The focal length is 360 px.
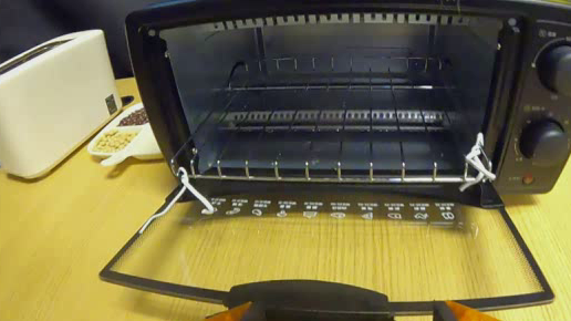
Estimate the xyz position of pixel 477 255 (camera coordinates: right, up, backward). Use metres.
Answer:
(0.137, -0.080, -0.229)

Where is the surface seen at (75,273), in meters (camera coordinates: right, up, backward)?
(-0.190, -0.110, -0.267)

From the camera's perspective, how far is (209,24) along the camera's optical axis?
8.52 inches

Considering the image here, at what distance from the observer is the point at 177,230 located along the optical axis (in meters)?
0.299

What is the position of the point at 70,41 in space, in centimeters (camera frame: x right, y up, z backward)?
(-29.5, 17.7, -39.7)

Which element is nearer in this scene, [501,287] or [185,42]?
[501,287]

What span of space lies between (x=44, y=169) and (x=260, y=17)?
36.6cm

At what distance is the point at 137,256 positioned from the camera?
0.278 meters

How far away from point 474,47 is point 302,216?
0.214 meters

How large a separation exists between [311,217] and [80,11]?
755 millimetres

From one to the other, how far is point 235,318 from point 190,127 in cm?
20.1

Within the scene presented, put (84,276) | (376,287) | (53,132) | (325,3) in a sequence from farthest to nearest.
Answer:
(53,132) → (84,276) → (376,287) → (325,3)

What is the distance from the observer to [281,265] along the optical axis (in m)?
0.254

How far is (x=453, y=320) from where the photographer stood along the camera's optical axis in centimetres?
11.3

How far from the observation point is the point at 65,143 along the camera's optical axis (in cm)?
41.8

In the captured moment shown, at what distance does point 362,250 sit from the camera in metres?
0.253

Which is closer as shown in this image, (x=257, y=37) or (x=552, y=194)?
(x=552, y=194)

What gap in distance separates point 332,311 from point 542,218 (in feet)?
0.690

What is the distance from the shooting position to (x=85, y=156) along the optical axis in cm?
43.1

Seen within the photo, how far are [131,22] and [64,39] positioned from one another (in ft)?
1.037

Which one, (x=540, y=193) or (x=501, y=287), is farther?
(x=540, y=193)

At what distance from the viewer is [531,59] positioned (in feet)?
0.604

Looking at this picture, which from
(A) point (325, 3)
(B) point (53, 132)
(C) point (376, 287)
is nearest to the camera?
(A) point (325, 3)
